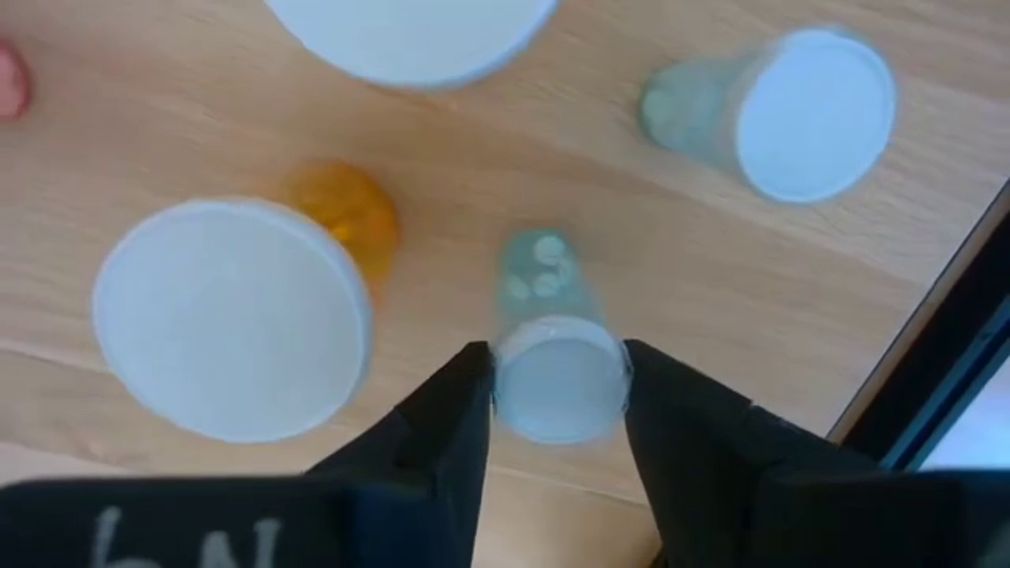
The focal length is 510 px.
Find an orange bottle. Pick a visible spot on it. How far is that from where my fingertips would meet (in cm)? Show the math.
Where the fingertips would meet: at (551, 367), depth ≈ 10.9 cm
Orange bottle: at (237, 316), depth ≈ 8.4 cm
Forward = object depth - fingertip depth = 8.4 - 10.9 = -2.5 cm
Right of the fingertips ≈ -5.4 cm
Down from the fingertips ≈ -1.3 cm
Distance = √(forward² + right² + down²) = √((-2.5)² + (-5.4)² + (-1.3)²) = 6.1 cm
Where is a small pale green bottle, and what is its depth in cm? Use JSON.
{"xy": [548, 371], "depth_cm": 9.7}
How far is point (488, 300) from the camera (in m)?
0.155
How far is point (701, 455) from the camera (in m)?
0.071
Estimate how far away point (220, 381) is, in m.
0.088
